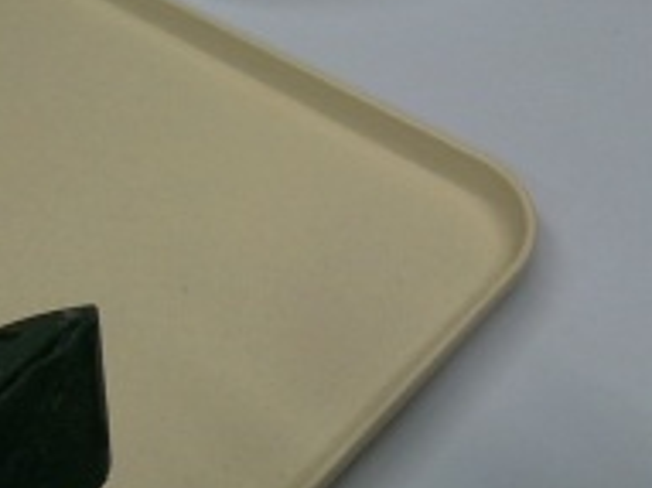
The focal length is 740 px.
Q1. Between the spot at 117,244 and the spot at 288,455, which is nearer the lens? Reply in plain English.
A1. For the spot at 288,455 versus the spot at 117,244, closer to the camera is the spot at 288,455.

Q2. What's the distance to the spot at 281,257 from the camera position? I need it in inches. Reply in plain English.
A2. In camera coordinates, the spot at 281,257 has a depth of 8.6 inches.

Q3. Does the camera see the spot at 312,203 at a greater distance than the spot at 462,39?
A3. no

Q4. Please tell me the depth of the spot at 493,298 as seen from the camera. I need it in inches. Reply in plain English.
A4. In camera coordinates, the spot at 493,298 has a depth of 7.8 inches.

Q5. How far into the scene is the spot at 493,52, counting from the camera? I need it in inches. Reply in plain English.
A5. The z-distance from the camera to the spot at 493,52 is 11.6 inches.

